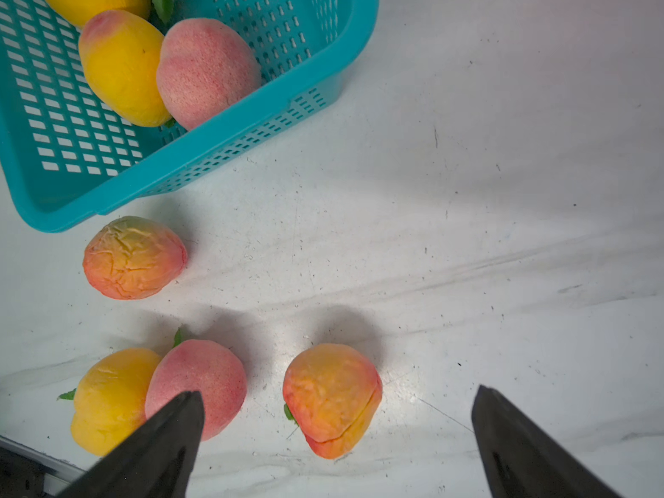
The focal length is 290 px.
Q1. As seen in this image, should the gripper go up or down to move away from the teal perforated plastic basket @ (x=82, y=160)?
A1. down

Q2. down or up in the image to keep the gripper away from the yellow peach @ (x=121, y=41)?
A2. down

Q3. Would a 10 centimeters advance of the gripper leave its fingertips short of the spot where they're even with the yellow peach @ (x=121, y=41)? True or false?
A3. true

Q4. Is it true that advancing the gripper 27 centimeters would make its fingertips undershoot the teal perforated plastic basket @ (x=82, y=160)? True or false?
A4. false

